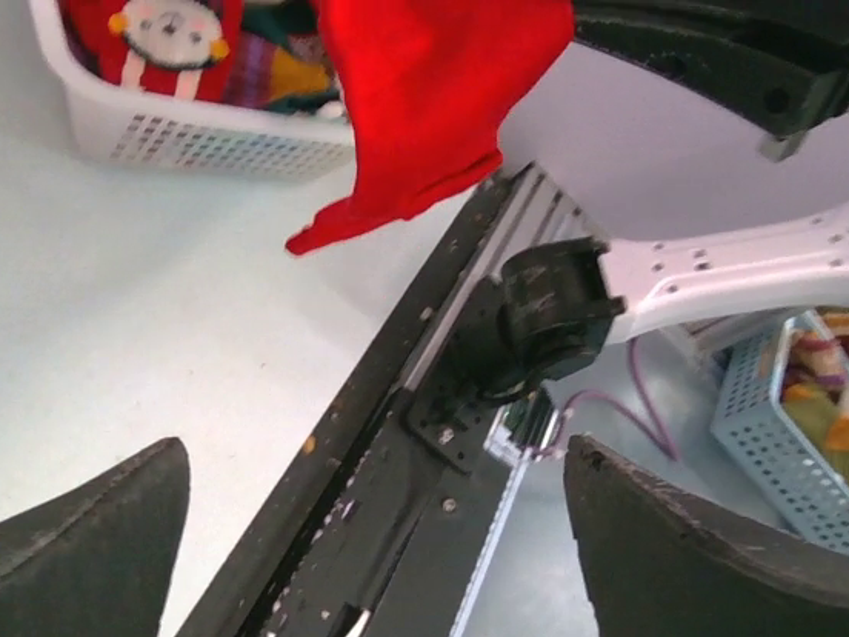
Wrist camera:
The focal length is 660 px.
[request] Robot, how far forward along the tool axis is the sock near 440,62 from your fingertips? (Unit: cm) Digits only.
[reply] 11.1
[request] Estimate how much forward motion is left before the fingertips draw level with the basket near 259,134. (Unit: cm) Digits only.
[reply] 32.5
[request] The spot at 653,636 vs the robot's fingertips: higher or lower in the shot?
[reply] lower
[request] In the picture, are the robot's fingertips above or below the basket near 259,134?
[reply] below
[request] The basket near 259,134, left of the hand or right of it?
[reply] left
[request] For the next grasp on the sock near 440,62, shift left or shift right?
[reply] right
